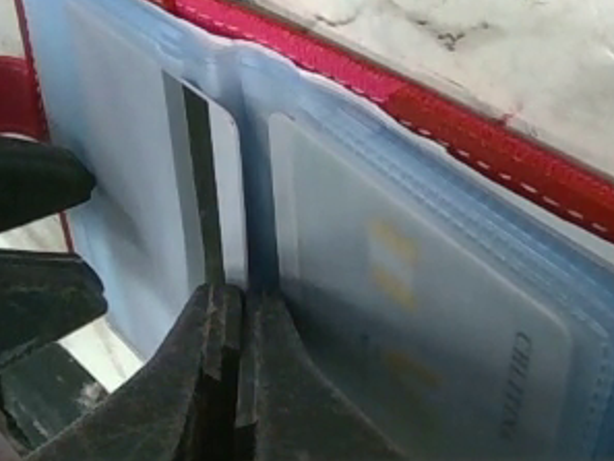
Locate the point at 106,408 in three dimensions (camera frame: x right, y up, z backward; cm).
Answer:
(-2.1, -1.8, -9.3)

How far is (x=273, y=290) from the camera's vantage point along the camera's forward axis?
0.140 meters

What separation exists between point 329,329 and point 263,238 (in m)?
0.017

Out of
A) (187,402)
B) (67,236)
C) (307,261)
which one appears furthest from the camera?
(67,236)

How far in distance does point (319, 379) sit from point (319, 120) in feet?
0.113

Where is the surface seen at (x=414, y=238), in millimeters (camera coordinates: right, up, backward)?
(13, -1, -110)

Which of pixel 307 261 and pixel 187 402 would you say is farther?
pixel 307 261

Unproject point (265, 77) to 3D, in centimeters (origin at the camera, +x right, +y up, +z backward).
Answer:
(-0.6, 2.1, -12.2)

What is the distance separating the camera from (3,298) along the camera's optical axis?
0.506ft

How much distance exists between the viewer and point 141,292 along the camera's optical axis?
0.184 meters

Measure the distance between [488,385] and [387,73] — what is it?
0.131ft

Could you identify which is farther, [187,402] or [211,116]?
[211,116]

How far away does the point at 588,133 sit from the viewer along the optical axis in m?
0.093

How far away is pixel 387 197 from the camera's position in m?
0.111

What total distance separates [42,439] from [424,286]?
11.03 inches

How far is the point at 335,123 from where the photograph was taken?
0.114m

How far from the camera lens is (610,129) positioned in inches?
3.59

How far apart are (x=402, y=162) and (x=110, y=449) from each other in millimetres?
49

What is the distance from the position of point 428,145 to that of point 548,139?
1.4 centimetres

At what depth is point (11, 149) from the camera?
0.566 feet

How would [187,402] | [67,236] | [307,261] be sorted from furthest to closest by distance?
[67,236] → [307,261] → [187,402]

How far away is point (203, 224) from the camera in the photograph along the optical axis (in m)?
0.150
